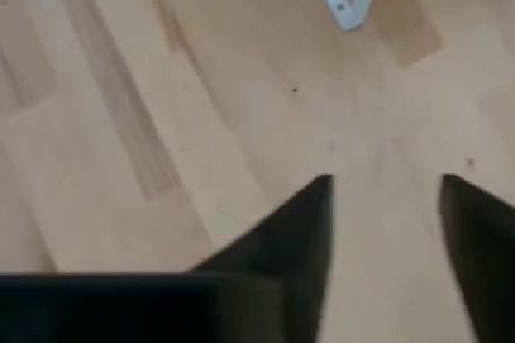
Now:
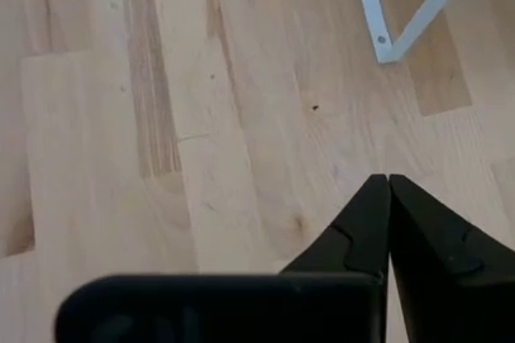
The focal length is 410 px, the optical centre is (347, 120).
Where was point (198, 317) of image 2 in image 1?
on the gripper
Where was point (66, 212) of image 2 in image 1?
[85, 252]
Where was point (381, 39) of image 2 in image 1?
[340, 7]
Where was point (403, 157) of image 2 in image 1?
[391, 114]
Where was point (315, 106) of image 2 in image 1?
[295, 89]
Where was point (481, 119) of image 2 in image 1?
[457, 57]
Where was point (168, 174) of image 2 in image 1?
[172, 190]
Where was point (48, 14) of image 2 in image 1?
[8, 69]
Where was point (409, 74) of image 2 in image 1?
[376, 32]
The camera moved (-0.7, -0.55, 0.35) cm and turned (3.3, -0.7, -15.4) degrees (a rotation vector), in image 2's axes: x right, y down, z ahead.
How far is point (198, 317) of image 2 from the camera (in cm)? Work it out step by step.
Same point in image 1: it moves with the camera, so can't triangulate
Depth by eye ≈ 3.5 cm
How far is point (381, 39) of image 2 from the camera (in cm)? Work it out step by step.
Same point in image 1: (340, 7)
Lens distortion: small
Without the rotation = (340, 7) rotated by (-3.3, 0.7, 15.4) degrees = (372, 35)
Parallax in x = 372 - 381 = -9 px, too small to triangulate
Depth by eye ≈ 34.6 cm
